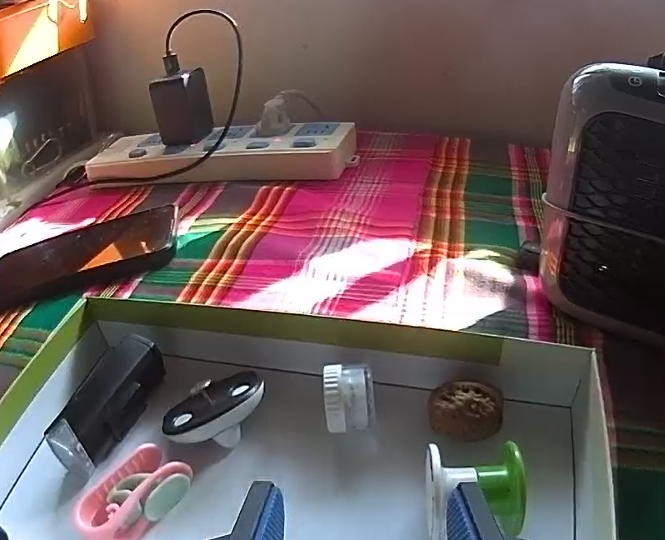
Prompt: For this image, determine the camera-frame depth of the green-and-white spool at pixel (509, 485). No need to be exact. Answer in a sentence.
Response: From the look of it, the green-and-white spool at pixel (509, 485) is 147 millimetres from the camera.

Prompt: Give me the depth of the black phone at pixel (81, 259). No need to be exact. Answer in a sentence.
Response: The estimated depth of the black phone at pixel (81, 259) from the camera is 328 millimetres.

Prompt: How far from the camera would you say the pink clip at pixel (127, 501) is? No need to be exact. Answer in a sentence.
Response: The z-distance from the camera to the pink clip at pixel (127, 501) is 161 millimetres.

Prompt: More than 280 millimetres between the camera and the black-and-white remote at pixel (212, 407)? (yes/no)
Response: no

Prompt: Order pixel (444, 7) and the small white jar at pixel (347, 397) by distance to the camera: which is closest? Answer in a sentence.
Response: Comparing how far pixel (444, 7) and the small white jar at pixel (347, 397) are from the camera, the nearer is the small white jar at pixel (347, 397).

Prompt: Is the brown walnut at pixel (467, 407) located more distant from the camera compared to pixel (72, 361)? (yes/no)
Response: no

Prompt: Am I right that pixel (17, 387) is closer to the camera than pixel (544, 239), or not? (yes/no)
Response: yes

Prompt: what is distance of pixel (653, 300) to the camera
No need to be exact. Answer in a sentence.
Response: In this image, the depth of pixel (653, 300) is roughly 207 millimetres.

